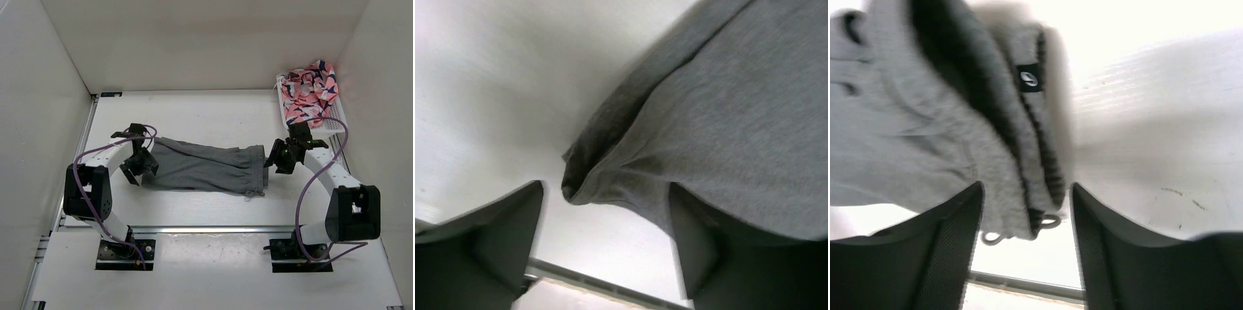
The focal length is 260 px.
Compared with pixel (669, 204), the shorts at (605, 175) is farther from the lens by 30 millimetres.
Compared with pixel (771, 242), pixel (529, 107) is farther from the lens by 92 millimetres.
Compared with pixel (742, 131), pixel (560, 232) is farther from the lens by 87 millimetres.
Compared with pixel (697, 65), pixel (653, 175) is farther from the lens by 42 millimetres.
